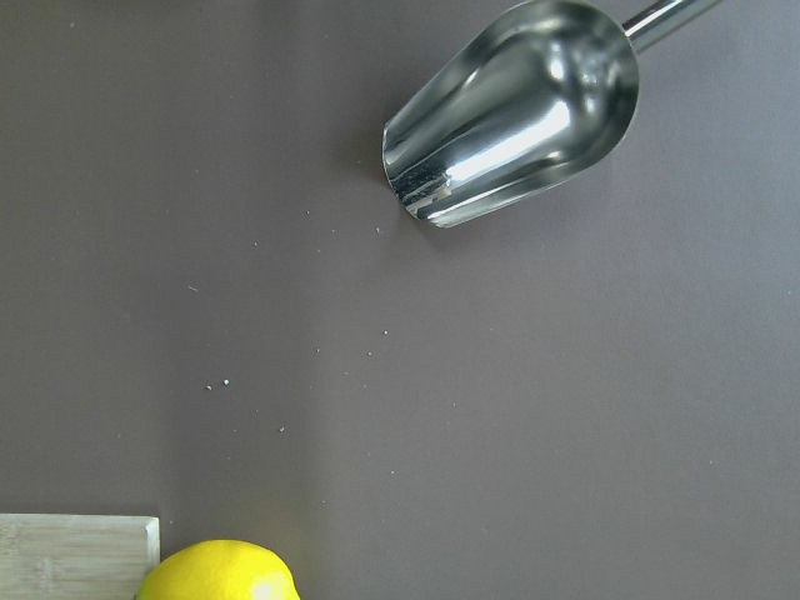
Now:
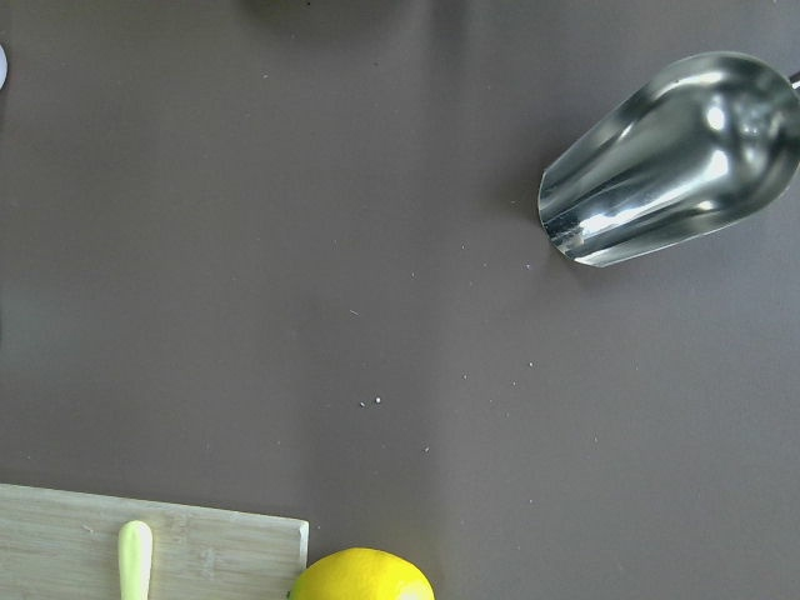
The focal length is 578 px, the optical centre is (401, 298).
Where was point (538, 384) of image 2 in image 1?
[394, 352]
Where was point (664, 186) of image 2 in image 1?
[510, 139]
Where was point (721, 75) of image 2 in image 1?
[559, 22]
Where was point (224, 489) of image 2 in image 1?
[59, 492]
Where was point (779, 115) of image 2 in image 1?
[615, 64]
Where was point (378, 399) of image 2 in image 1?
[226, 381]
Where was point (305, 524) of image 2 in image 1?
[154, 520]
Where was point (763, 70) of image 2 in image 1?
[598, 16]
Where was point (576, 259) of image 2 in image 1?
[426, 219]
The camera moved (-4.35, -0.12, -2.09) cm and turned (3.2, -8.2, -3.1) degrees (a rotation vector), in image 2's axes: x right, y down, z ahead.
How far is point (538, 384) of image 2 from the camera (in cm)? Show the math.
Match in image 1: (394, 352)
Lens distortion: small
Corrected for the turn = (394, 352) rotated by (-3.2, 8.2, 3.1) degrees = (474, 387)
Parallax in x = 474 - 538 = -64 px
Pixels from centre = 474 - 401 = 73 px
Depth = (focal length * move right - pixels from centre * move ahead) / parallax = (578 * (-4.35) - 73 * (-2.09)) / (-64) = (-2514.3 - (-152.57)) / (-64) = -2361.73 / (-64) = 36.9 cm
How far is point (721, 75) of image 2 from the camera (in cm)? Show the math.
Match in image 1: (559, 22)
Lens distortion: small
Corrected for the turn = (559, 22) rotated by (-3.2, 8.2, 3.1) degrees = (661, 59)
Parallax in x = 661 - 721 = -60 px
Pixels from centre = 661 - 401 = 260 px
Depth = (focal length * move right - pixels from centre * move ahead) / parallax = (578 * (-4.35) - 260 * (-2.09)) / (-60) = (-2514.3 - (-543.4)) / (-60) = -1970.9 / (-60) = 32.8 cm
